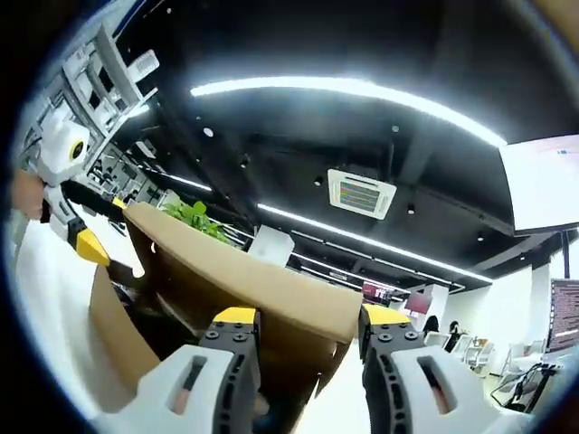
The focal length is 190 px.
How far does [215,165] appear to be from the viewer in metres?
3.78

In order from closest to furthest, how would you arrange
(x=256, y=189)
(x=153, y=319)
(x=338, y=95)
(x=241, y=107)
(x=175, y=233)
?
(x=175, y=233)
(x=153, y=319)
(x=338, y=95)
(x=241, y=107)
(x=256, y=189)

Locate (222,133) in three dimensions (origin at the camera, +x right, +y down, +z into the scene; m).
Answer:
(-1.408, -1.520, 2.848)

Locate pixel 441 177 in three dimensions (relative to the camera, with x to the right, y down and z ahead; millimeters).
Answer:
(1869, -578, 2017)

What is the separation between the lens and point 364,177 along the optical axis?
2.32 m

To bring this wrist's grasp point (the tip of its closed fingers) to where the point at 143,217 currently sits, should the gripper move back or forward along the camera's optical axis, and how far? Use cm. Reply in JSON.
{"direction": "forward", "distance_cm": 2.7}

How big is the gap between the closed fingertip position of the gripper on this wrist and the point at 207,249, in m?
0.09

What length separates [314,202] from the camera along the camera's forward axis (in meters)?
3.65

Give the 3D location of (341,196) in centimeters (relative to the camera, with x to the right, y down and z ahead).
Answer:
(58.9, -36.7, 286.3)

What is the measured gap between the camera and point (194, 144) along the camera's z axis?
3.35 meters

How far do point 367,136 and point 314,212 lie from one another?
7.138 ft

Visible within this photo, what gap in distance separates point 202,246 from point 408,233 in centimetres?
383.8

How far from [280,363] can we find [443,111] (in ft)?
6.98

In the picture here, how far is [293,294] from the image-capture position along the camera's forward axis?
10.1cm

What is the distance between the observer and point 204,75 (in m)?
1.82

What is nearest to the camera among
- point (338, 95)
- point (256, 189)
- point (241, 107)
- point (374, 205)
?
point (338, 95)

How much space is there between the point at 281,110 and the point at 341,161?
1.08 metres

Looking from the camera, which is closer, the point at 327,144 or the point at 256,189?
the point at 327,144

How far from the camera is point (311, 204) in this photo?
3.77 metres

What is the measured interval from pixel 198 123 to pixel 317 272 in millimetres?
5354

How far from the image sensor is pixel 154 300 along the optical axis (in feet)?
0.70

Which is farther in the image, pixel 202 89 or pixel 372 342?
pixel 202 89

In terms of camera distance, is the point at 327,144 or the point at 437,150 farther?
the point at 327,144

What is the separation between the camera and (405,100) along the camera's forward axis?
133.4 centimetres

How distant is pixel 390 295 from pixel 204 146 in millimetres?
4650

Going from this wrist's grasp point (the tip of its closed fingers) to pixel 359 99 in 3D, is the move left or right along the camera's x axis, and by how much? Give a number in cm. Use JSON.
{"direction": "right", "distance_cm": 59.6}

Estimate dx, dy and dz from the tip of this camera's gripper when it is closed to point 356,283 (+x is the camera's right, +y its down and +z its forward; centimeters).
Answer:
(172.8, 197.8, 562.4)
